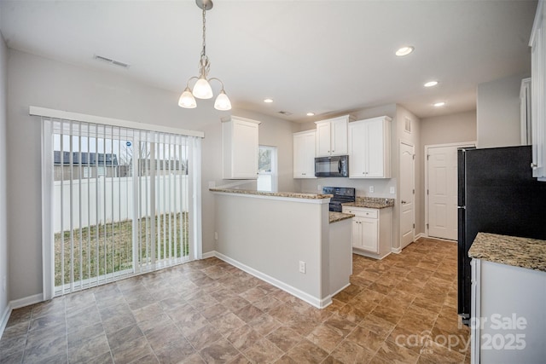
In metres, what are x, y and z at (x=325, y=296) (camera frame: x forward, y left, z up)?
(2.46, -0.57, -1.25)

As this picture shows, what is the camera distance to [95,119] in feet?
9.11

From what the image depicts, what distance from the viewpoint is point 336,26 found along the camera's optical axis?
198 cm

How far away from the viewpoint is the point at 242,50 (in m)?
2.38

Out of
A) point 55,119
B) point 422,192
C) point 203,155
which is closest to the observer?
point 55,119

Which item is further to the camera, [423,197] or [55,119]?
[423,197]

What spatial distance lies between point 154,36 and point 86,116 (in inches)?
54.9

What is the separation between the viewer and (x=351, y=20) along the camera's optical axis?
1.92 meters

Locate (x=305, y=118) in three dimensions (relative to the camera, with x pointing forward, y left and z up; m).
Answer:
(5.23, -0.76, 1.49)

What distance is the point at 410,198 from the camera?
4656mm

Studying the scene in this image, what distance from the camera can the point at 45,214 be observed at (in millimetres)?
2525

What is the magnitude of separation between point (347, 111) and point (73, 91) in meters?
4.39

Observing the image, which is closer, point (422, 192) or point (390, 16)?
point (390, 16)

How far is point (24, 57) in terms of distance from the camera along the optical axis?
2.42 m

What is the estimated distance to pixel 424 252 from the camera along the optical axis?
4.15m

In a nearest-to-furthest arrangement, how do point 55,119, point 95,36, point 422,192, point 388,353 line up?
1. point 388,353
2. point 95,36
3. point 55,119
4. point 422,192

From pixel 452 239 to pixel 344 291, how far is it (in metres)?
3.61

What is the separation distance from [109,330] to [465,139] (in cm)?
641

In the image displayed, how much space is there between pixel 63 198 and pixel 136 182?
78 cm

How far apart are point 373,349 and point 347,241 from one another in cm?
119

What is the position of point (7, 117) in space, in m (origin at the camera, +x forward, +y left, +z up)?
(2.33, 2.75, 0.67)

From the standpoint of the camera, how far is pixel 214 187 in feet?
13.2

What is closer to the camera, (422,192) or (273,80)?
(273,80)
